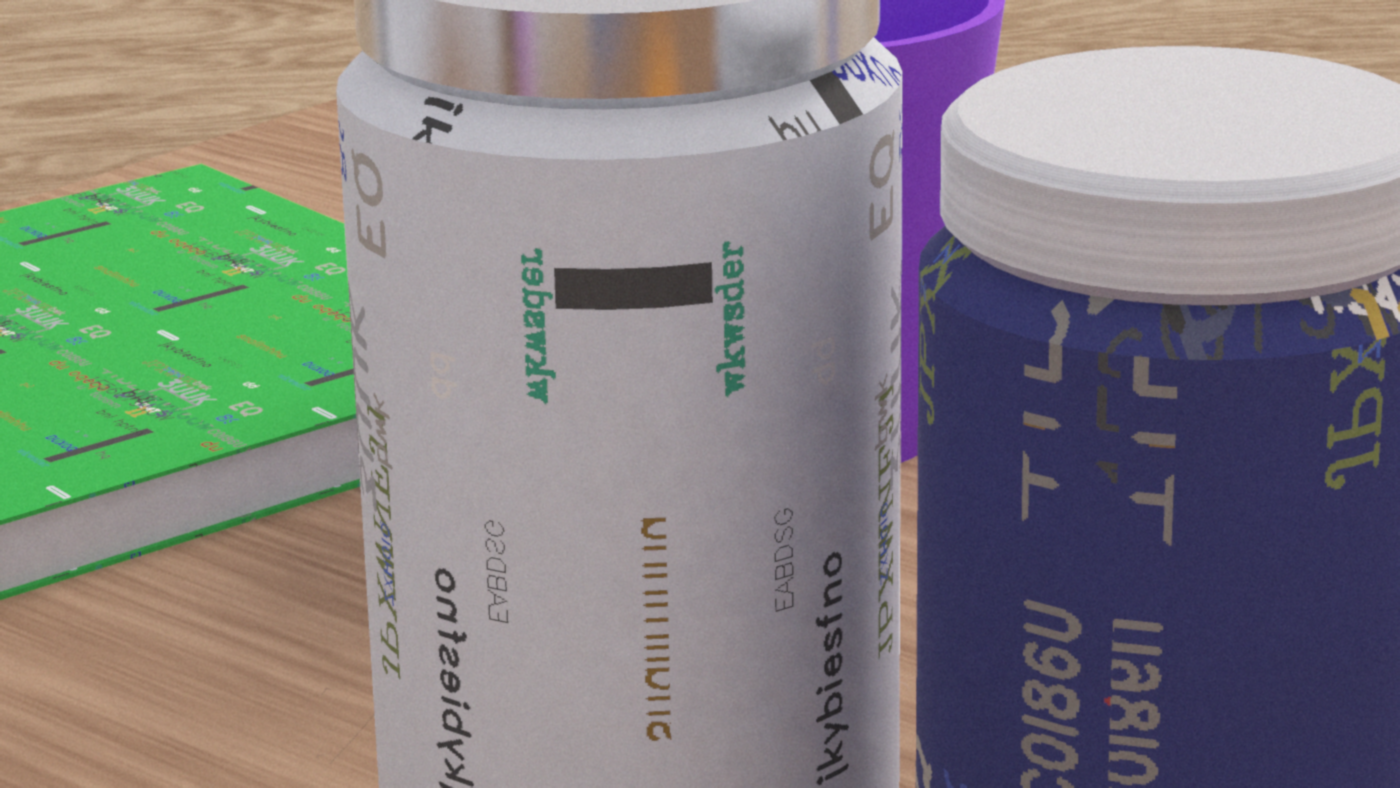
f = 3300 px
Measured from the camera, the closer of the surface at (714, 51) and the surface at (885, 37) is the surface at (714, 51).
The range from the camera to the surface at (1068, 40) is 360.1 centimetres.
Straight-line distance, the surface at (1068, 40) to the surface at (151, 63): 98.7 centimetres.
